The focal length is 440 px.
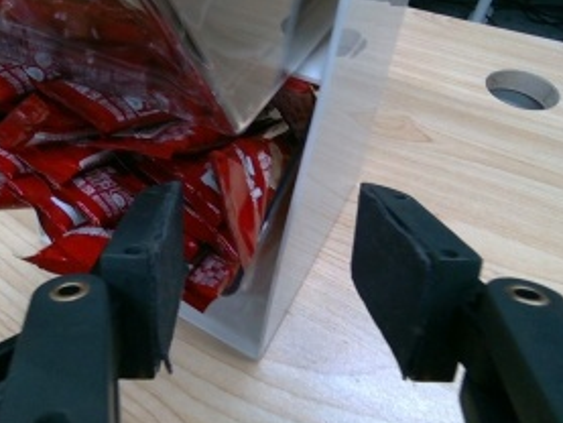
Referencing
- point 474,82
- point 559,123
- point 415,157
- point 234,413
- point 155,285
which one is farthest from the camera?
point 474,82

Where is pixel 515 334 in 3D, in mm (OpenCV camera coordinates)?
(32, 17, 66)

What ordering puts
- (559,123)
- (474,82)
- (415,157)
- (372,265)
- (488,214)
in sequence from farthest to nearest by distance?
(474,82)
(559,123)
(415,157)
(488,214)
(372,265)

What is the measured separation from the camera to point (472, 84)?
0.345m

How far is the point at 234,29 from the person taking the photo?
80 millimetres

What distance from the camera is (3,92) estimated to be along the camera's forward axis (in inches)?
4.12

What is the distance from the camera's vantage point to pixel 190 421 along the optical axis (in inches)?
7.10

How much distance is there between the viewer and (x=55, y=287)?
6.9 cm

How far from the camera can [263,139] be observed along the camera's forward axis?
0.136 m

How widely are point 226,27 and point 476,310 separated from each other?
66mm

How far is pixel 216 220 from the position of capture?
12.5 centimetres

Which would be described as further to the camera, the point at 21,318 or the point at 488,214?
the point at 488,214

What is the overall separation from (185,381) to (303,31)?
15.0cm

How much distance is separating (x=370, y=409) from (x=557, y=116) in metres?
0.252

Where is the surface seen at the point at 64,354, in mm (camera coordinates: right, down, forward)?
(-29, 19, 56)

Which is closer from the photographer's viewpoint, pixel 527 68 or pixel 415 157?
pixel 415 157

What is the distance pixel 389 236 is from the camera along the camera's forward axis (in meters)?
0.092

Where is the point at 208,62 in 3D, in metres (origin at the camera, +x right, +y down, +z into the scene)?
(-0.013, -0.026, 0.075)

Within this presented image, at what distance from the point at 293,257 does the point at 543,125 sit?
0.779 ft

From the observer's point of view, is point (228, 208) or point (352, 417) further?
point (352, 417)

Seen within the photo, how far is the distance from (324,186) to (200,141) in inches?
2.82

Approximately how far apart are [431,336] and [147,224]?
5.6 cm

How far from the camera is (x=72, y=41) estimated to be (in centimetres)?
9.6
